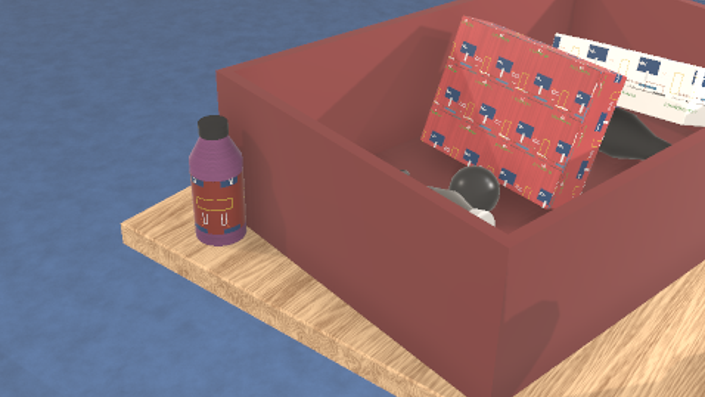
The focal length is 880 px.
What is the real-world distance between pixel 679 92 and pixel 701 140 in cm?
18.8

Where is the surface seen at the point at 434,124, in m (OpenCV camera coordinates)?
(0.101, -0.090, 1.072)

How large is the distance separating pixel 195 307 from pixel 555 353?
4.956 feet

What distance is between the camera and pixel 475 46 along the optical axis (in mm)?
1028

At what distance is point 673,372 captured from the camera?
0.78 m

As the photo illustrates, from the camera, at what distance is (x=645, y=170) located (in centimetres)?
74.6

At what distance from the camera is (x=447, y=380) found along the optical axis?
770mm

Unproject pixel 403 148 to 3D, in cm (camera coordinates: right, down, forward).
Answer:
(6.5, -6.4, 111.6)

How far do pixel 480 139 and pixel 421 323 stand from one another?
320mm

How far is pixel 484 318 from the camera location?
70.0 centimetres

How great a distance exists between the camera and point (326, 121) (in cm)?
102.3

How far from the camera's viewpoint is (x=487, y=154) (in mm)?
1015

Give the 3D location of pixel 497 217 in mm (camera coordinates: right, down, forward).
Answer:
(163, 21, 984)

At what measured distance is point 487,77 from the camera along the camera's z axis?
101.5cm

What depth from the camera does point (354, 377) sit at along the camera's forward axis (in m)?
1.98

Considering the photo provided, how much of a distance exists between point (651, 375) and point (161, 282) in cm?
165.6
